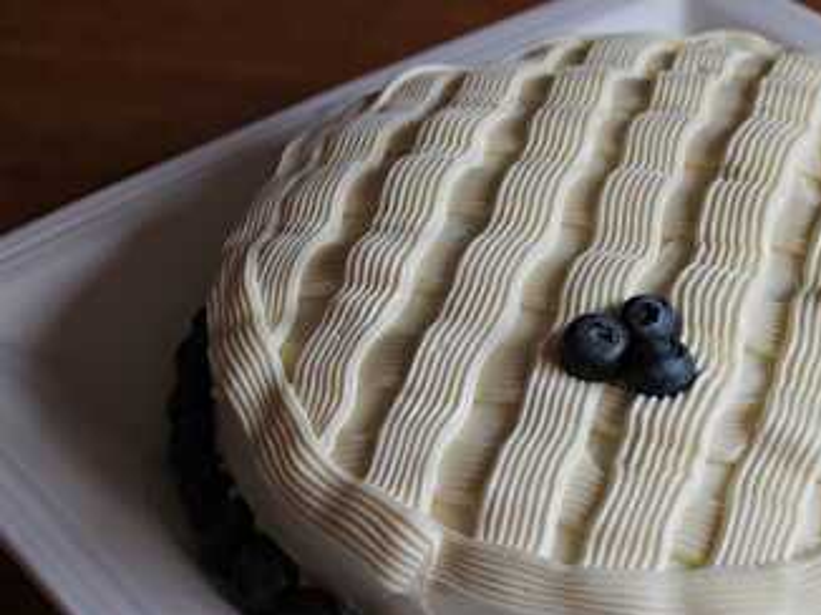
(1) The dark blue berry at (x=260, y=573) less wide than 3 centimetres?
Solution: yes
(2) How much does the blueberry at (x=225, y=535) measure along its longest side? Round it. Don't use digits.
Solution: two centimetres
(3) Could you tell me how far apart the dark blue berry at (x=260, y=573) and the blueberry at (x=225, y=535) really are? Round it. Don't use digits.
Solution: two centimetres
